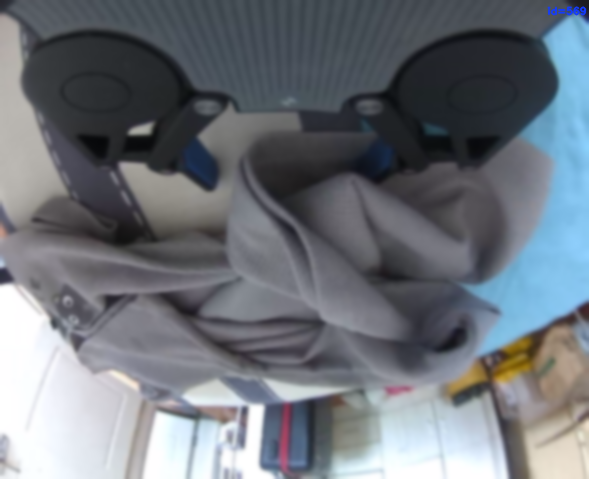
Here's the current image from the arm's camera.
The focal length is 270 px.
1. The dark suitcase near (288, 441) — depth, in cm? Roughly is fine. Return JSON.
{"value_cm": 79}
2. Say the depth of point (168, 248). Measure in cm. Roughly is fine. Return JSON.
{"value_cm": 15}
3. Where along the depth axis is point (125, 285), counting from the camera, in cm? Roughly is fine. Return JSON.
{"value_cm": 15}
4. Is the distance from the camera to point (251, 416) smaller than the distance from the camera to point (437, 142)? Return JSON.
{"value": false}
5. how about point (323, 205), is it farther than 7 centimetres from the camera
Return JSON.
{"value": true}
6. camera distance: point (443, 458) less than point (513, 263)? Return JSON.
{"value": false}
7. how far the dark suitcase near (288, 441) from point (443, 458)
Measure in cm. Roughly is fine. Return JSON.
{"value_cm": 99}
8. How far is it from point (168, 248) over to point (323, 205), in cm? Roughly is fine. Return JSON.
{"value_cm": 10}
